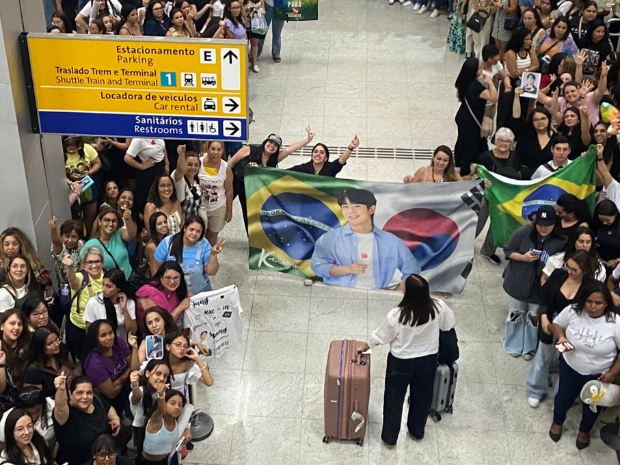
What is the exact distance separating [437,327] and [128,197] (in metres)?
2.80

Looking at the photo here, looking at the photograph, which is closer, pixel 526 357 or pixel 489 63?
pixel 526 357

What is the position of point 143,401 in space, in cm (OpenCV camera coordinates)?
(-110, 112, 630)

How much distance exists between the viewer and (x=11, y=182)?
302 inches

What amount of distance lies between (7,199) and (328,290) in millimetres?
3202

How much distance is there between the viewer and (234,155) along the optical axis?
9101 millimetres

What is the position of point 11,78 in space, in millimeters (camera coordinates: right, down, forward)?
(-2308, -1192, 7206)

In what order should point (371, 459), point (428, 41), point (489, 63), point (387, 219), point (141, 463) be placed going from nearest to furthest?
point (141, 463) < point (371, 459) < point (387, 219) < point (489, 63) < point (428, 41)

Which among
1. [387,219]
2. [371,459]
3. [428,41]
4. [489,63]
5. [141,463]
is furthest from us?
[428,41]

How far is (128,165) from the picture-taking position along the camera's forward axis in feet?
30.1

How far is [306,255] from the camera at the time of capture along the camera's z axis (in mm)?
9088

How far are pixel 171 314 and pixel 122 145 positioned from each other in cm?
246

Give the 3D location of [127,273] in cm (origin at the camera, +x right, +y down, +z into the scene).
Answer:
(-151, 34, 779)

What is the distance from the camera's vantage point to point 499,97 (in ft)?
31.8

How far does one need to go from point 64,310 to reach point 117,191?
3.83 feet

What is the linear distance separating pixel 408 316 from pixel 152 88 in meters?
2.58

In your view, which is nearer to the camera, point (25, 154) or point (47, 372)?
point (47, 372)

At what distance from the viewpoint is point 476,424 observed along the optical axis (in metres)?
7.76

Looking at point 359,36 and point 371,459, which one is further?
point 359,36

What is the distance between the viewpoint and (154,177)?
9.24 meters

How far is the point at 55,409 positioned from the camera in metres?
5.91

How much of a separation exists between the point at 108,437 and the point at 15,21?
11.5 feet

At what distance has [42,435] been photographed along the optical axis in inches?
232
